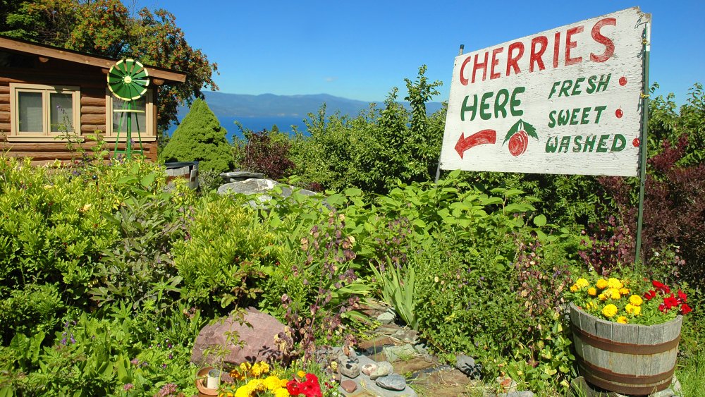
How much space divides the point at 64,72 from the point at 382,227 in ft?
33.0

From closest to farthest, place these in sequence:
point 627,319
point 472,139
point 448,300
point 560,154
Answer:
point 627,319 → point 448,300 → point 560,154 → point 472,139

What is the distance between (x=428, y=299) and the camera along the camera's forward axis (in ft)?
12.9

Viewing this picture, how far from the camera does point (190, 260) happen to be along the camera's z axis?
140 inches

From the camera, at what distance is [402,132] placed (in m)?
7.93

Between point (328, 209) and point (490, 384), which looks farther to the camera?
point (328, 209)

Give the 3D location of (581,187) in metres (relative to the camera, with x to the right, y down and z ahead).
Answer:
(2.85, -0.13, 6.15)

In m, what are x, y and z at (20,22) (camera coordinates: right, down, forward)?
(-16.49, -8.73, 24.66)

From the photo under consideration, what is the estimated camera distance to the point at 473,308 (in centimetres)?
360

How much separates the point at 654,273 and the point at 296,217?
3.19m

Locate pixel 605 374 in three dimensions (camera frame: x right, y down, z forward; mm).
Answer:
(1611, 1120, 3152)

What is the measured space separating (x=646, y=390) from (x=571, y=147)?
102 inches

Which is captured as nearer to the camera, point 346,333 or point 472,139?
point 346,333

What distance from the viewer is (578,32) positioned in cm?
506

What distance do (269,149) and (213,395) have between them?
11.3 m

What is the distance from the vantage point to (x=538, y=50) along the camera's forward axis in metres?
5.47

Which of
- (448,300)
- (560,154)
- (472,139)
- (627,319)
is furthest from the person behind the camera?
(472,139)

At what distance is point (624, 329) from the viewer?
3.05m

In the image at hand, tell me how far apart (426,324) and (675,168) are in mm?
2974

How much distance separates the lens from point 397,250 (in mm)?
4824

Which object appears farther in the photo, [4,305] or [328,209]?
[328,209]

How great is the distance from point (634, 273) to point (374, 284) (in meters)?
2.10

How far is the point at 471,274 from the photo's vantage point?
3.82 m
